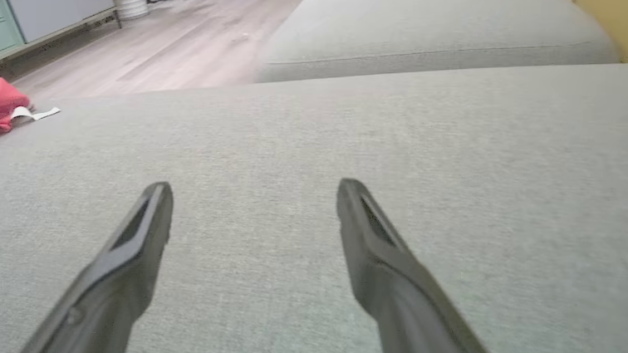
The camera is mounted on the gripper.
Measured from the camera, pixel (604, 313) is 0.195 meters away.
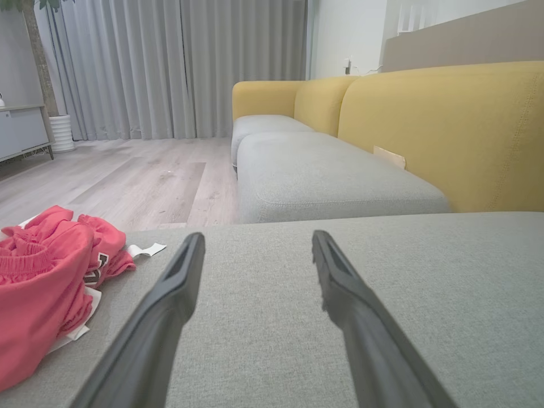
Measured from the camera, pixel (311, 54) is 3.340 meters away.
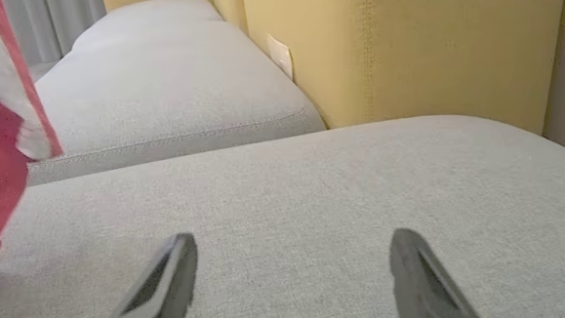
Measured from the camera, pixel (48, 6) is 3.585 meters away.
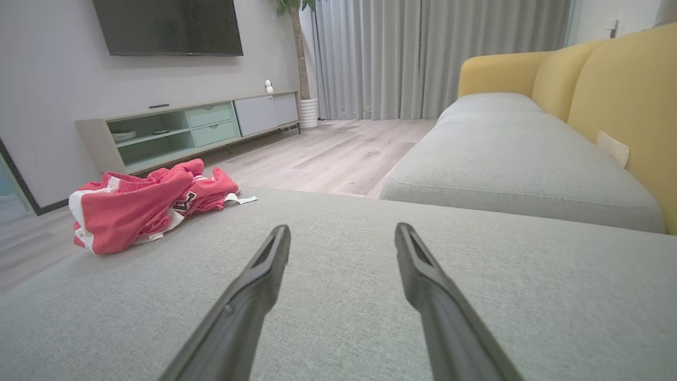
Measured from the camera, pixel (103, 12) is 1.630 meters away.
